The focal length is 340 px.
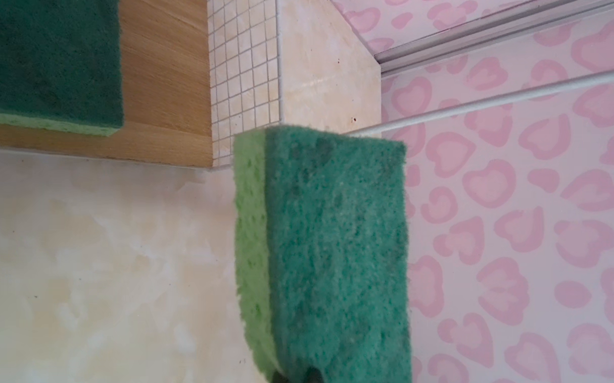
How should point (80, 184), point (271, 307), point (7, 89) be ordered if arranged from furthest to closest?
point (80, 184), point (7, 89), point (271, 307)

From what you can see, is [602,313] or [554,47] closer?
[602,313]

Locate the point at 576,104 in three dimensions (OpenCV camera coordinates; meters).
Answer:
(0.378, -0.115, 0.493)

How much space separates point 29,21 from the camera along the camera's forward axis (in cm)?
15.0

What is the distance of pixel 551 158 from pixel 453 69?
0.671 ft

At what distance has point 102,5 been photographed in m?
0.18

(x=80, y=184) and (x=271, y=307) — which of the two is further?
(x=80, y=184)

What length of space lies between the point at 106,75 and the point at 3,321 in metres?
0.12

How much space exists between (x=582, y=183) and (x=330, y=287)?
20.92 inches

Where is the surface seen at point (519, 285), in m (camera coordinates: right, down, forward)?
(0.303, 0.126, 0.497)

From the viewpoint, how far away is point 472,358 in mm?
513

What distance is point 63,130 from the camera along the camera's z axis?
170 mm

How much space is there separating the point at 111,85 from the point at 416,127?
53.2 cm

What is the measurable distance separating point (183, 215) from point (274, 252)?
0.18 m

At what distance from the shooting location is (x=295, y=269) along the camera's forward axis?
8.6cm

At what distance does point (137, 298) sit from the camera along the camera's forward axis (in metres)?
0.21

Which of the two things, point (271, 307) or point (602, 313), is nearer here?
point (271, 307)

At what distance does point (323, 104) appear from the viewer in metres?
0.43

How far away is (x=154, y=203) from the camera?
22.6cm

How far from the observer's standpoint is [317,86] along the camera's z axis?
1.382ft

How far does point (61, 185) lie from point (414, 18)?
54.0 centimetres

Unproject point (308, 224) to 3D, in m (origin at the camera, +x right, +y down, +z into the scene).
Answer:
(0.000, 0.008, 0.089)

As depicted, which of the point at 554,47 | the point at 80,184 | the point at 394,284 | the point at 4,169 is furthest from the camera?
the point at 554,47
